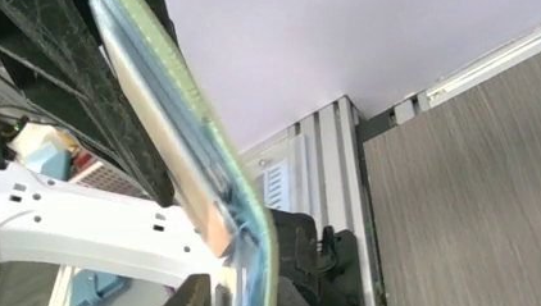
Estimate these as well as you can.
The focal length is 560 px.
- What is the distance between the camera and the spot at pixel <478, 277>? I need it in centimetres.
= 45.6
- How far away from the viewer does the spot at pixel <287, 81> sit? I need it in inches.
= 28.0
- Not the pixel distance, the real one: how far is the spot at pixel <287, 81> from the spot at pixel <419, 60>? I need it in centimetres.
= 16.0
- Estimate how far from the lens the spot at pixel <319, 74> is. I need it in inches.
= 27.8
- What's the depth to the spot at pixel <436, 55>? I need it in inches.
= 26.9
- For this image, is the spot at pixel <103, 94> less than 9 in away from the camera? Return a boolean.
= true
